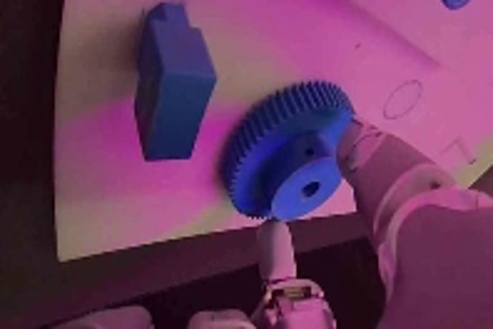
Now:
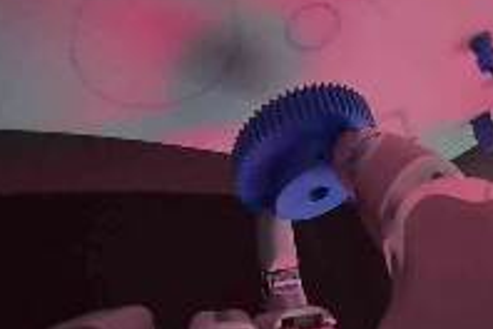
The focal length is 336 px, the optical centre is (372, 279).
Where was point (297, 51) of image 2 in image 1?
[389, 120]
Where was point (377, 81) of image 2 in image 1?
[441, 122]
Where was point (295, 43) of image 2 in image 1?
[388, 115]
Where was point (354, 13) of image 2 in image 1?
[432, 80]
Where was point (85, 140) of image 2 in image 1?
[209, 237]
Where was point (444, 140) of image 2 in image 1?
[490, 151]
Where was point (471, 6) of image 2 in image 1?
out of view
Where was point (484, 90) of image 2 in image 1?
out of view
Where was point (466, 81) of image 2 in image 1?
out of view
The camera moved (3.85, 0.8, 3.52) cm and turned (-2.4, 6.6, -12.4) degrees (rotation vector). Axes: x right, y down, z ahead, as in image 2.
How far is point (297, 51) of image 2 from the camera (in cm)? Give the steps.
Same point in image 1: (389, 120)
Lens distortion: too large to triangulate
Depth by eye ≈ 13.6 cm
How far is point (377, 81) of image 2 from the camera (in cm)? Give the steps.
Same point in image 1: (441, 122)
Lens distortion: too large to triangulate
Depth by eye ≈ 18.0 cm
